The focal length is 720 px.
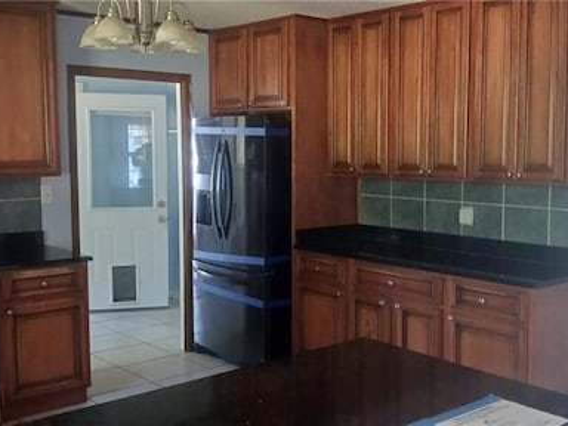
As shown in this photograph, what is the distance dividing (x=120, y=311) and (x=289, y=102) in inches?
106

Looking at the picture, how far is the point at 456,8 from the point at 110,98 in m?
3.12

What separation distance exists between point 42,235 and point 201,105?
1373 millimetres

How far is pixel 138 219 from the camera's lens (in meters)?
6.00

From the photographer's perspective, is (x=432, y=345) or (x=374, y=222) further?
(x=374, y=222)

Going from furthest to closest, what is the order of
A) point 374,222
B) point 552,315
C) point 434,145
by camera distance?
point 374,222, point 434,145, point 552,315

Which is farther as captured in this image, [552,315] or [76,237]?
[76,237]

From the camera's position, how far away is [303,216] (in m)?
4.41

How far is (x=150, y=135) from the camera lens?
599 cm

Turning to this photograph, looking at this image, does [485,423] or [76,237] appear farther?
[76,237]

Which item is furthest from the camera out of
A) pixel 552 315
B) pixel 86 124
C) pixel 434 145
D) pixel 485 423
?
pixel 86 124

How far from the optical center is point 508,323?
3214 millimetres

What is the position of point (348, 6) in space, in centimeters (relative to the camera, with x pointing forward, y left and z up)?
(398, -36, 115)

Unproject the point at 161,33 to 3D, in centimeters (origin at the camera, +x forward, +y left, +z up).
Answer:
(219, 37, 55)

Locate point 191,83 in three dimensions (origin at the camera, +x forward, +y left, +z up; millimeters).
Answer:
(4800, 615, 863)

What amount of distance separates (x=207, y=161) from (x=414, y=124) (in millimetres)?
1366

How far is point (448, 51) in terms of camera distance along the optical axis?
369 centimetres

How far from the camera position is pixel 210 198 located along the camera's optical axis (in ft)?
14.9

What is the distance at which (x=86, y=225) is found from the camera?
231 inches

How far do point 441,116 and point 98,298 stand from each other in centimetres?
347

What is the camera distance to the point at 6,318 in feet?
11.7

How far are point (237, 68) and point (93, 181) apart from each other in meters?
1.85

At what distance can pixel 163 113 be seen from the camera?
19.5 feet
